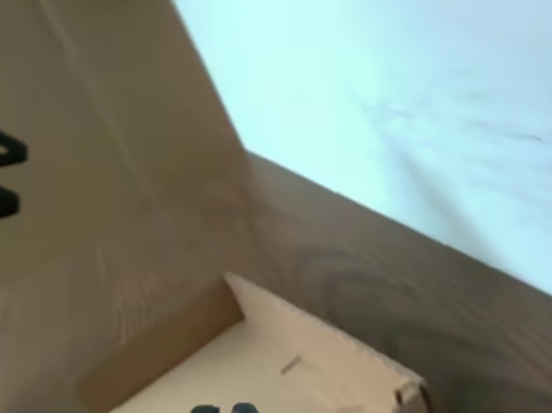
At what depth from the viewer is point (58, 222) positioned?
106.0 cm

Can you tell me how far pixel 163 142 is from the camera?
3.595ft

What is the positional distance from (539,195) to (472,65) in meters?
0.10

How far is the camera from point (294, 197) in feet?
2.75

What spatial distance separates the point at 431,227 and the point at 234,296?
0.24m

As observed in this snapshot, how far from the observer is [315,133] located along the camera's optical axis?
0.73 m

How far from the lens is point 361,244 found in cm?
63.3

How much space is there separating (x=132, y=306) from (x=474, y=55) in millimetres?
550

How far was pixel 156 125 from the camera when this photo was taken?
42.66 inches

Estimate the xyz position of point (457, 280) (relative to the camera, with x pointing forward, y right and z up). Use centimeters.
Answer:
(50.8, 16.0, -6.7)

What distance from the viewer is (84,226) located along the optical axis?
1.08 metres

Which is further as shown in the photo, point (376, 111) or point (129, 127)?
point (129, 127)

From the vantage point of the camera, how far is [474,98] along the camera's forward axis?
401 mm

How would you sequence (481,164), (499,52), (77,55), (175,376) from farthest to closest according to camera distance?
(77,55) > (481,164) > (175,376) > (499,52)

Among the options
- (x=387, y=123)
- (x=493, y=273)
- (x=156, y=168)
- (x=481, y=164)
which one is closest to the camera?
(x=481, y=164)

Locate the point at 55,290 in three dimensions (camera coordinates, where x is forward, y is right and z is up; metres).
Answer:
(0.935, -0.388, -0.148)

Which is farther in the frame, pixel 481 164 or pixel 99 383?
pixel 481 164

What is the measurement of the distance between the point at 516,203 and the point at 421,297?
0.13 metres

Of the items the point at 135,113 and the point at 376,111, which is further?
the point at 135,113

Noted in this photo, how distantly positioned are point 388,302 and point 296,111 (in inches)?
12.60

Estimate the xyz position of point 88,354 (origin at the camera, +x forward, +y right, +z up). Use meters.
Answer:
(0.679, -0.240, -0.189)

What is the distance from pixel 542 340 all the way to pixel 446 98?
0.619 feet

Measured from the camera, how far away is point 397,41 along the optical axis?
449 mm
